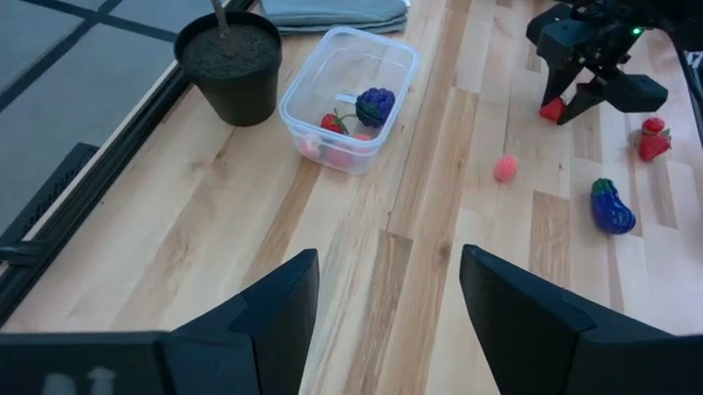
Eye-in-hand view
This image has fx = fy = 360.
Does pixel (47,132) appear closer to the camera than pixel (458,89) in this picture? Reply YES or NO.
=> NO
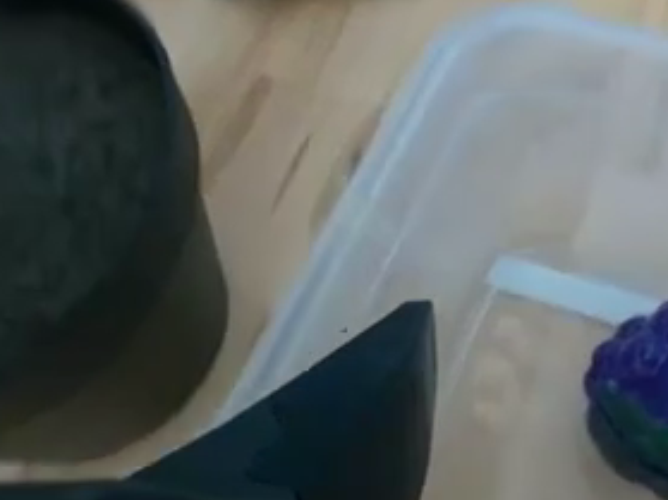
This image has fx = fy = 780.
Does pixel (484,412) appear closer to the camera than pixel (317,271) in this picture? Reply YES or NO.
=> NO
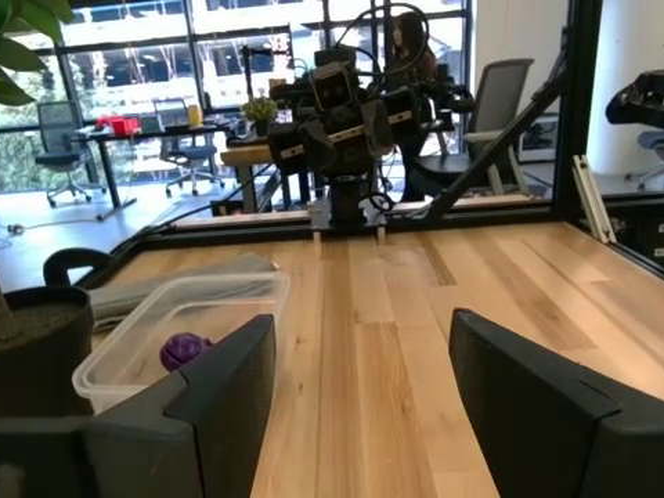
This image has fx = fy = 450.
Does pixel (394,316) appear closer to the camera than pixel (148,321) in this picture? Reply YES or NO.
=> NO
